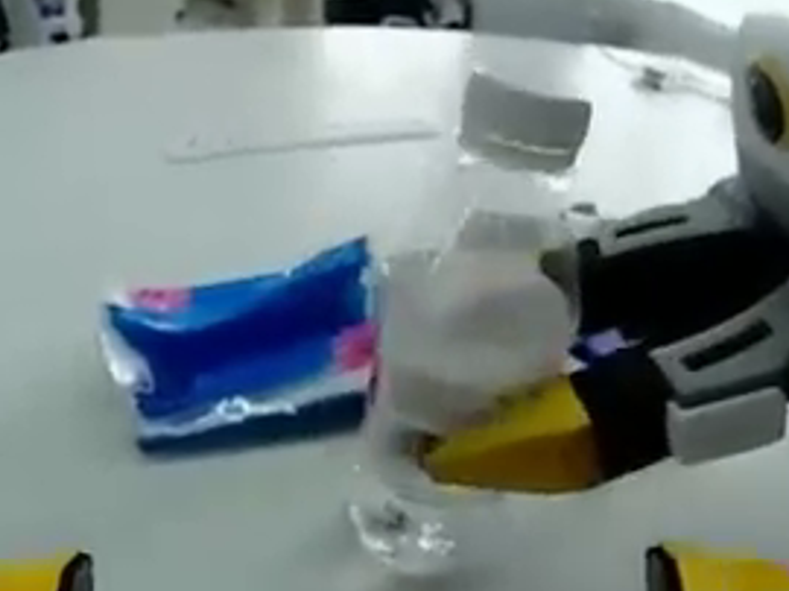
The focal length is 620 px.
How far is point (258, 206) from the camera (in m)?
0.458
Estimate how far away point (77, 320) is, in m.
0.323
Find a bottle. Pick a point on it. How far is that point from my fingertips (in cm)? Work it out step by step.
Where the fingertips would meet: pixel (341, 534), depth ≈ 12.4 cm
Bottle: pixel (474, 323), depth ≈ 15.5 cm
Forward = object depth - fingertip depth = 15.5 - 12.4 = 3.1 cm
Right of the fingertips ≈ 3.3 cm
Down from the fingertips ≈ -4.3 cm
Total distance = √(forward² + right² + down²) = √(3.1² + 3.3² + (-4.3)²) = 6.2 cm
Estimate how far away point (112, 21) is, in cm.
274.3
